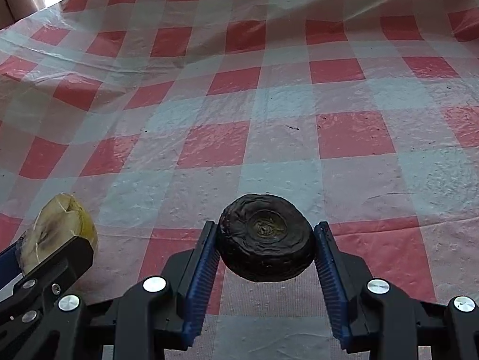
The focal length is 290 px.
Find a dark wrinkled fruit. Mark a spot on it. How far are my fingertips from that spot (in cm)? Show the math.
Where the fingertips would meet: pixel (269, 239), depth ≈ 12.9 cm
Dark wrinkled fruit: pixel (265, 241), depth ≈ 11.0 cm
Ahead = object depth − fingertip depth = 11.0 − 12.9 = -1.9 cm
Right of the fingertips ≈ -0.1 cm
Down from the fingertips ≈ -0.5 cm
Straight-line distance = √(ahead² + right² + down²) = √((-1.9)² + (-0.1)² + (-0.5)²) = 2.0 cm
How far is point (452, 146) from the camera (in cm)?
19.3
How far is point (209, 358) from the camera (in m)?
0.119
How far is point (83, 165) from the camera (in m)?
0.260
